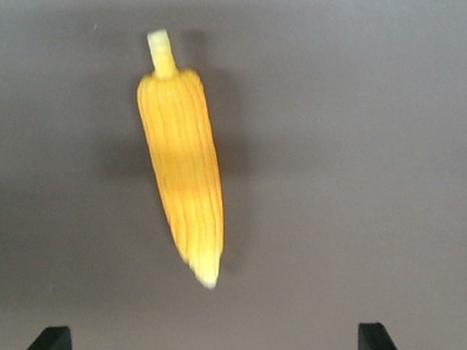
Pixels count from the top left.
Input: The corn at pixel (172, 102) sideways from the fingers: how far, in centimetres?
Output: left: 4.0 cm
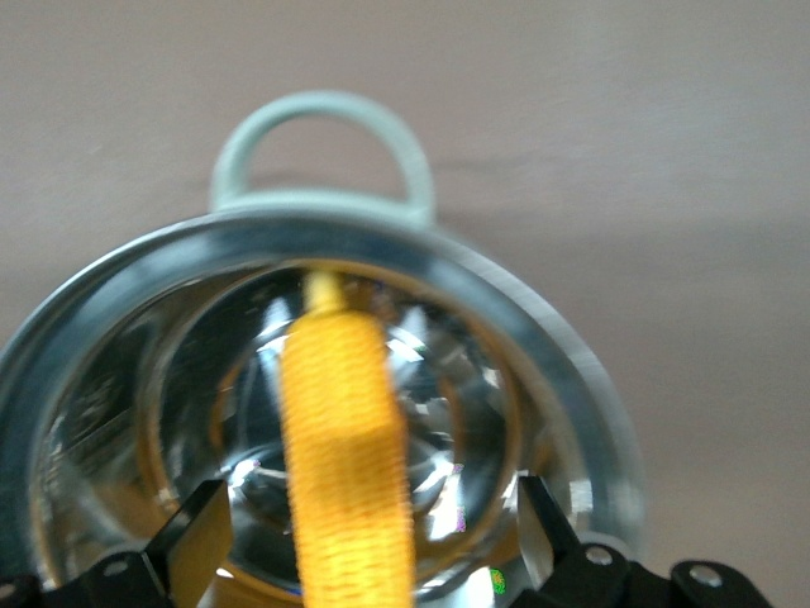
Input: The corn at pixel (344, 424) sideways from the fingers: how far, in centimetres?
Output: left: 1.2 cm
